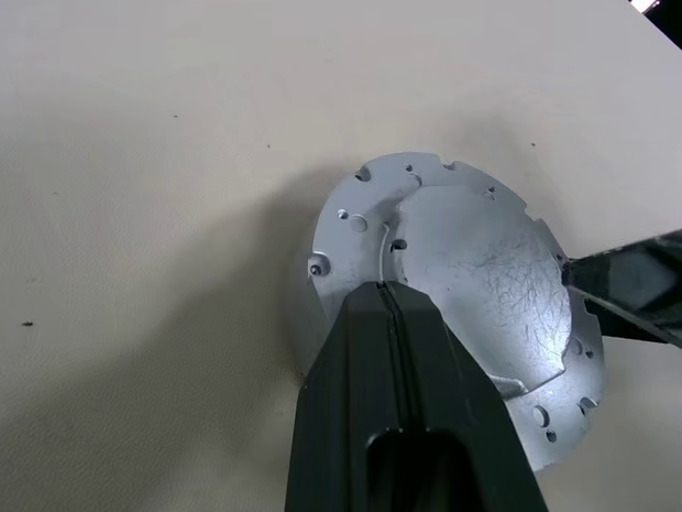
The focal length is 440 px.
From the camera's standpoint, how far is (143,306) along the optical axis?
0.363 feet

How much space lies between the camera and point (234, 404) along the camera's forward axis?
0.109 metres

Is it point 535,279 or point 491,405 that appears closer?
point 491,405

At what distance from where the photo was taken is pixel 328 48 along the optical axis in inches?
7.39

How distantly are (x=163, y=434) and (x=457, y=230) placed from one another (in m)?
0.089

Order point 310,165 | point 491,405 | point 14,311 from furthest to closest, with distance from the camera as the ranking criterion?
point 310,165, point 14,311, point 491,405

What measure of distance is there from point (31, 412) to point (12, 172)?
0.061 metres

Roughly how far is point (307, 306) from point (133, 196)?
0.196ft

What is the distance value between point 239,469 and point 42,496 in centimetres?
4.0

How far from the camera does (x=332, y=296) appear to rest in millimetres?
104

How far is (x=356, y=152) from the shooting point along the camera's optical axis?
0.169m

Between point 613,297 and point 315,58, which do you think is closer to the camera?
point 613,297

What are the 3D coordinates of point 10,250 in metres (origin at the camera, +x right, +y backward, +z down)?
(-0.079, -0.104, -0.001)

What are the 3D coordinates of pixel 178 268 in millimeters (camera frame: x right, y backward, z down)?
(-44, -119, 3)

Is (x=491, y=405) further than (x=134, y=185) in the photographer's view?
No

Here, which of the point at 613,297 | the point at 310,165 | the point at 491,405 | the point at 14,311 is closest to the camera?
the point at 491,405

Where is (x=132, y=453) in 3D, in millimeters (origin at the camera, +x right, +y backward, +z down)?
(-46, -96, 44)

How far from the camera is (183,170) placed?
5.22 inches

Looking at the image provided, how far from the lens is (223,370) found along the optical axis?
0.112 m

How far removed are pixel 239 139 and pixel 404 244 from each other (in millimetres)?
71

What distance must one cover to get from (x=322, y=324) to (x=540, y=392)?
5.8cm

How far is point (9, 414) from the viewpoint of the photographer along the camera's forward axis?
0.090 m

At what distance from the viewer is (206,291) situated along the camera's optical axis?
0.119 m
